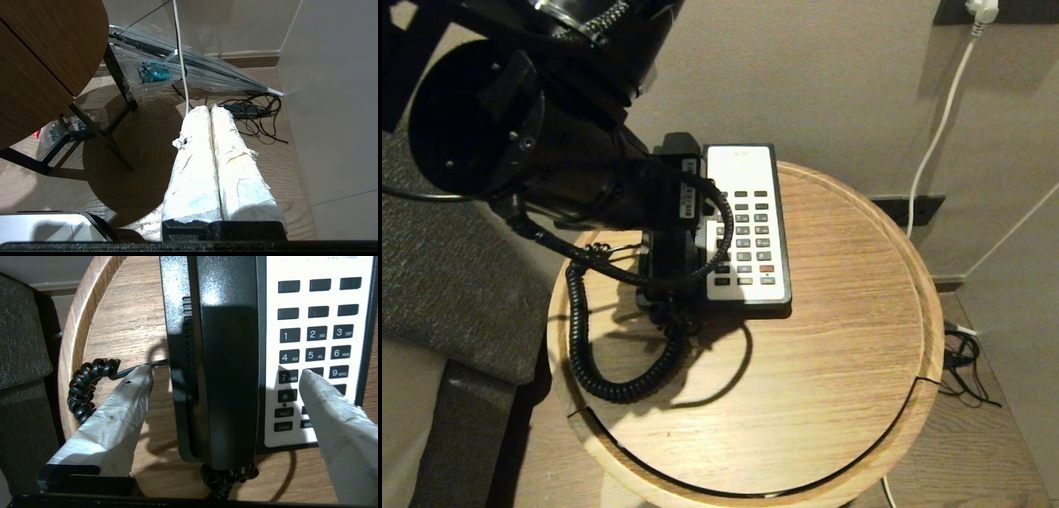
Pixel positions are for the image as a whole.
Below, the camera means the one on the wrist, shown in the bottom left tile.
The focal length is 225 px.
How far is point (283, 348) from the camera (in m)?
0.164
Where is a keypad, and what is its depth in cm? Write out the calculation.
Position in the image: (311, 354)
Edges: (305, 355), (325, 353)
Apparent span = √((325 - 305)² + (355 - 353)²) = 20 px
Actual span ≈ 1.5 cm
Distance = focal length · actual span / apparent span = 225 · 1.5 / 20 = 16.9 cm
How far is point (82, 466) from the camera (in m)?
0.075
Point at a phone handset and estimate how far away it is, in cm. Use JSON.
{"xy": [225, 361], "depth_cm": 12.4}
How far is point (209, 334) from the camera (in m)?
0.119
